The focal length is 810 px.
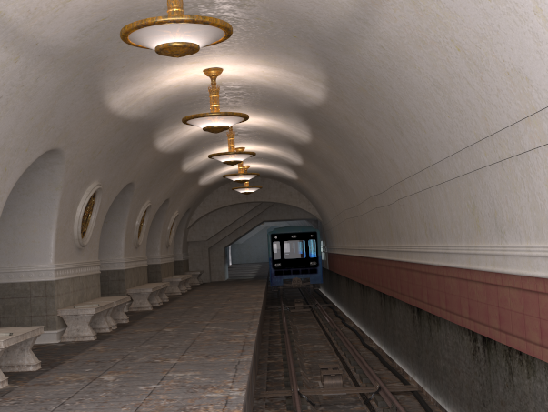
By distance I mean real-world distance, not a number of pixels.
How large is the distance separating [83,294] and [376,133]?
20.3 ft

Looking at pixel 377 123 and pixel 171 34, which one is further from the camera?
pixel 377 123

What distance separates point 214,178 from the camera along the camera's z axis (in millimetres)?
27643

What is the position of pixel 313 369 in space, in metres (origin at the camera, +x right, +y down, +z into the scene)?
(0.76, 3.23, 16.07)

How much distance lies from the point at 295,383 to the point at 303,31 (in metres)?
5.79

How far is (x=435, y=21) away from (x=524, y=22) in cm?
136

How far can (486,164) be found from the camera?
754cm

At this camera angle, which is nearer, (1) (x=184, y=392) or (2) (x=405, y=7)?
(2) (x=405, y=7)

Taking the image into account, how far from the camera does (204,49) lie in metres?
10.8

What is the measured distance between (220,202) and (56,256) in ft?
60.8

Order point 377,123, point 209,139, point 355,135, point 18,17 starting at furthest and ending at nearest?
point 209,139
point 355,135
point 377,123
point 18,17

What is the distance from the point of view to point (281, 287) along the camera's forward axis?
3442 cm

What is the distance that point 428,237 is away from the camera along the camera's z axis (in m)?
11.1

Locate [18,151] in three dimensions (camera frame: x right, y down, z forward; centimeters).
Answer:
(-315, -67, 975)

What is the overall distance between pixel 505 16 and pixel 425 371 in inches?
318

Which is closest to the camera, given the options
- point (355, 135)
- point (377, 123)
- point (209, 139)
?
point (377, 123)

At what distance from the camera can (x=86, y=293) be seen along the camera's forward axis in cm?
1464

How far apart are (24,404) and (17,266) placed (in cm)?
555

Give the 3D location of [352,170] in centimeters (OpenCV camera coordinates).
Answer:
(155, -71, 1618)

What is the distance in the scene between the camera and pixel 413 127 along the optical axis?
957 cm

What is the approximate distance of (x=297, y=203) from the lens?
102ft

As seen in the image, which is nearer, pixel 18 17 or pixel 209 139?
pixel 18 17

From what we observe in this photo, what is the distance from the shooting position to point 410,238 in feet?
41.1
